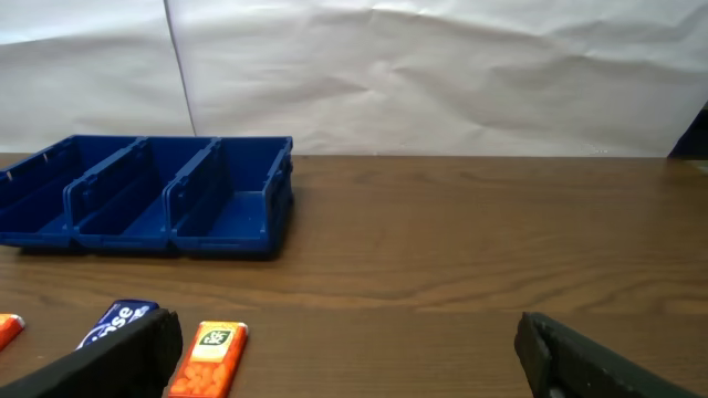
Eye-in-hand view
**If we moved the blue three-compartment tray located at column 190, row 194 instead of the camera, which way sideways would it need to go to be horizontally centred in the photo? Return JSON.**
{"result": "right"}

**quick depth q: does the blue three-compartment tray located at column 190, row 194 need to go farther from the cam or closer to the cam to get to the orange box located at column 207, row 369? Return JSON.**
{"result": "closer"}

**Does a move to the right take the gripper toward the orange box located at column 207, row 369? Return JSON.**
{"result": false}

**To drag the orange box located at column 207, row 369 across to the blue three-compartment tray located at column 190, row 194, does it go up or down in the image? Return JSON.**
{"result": "up"}

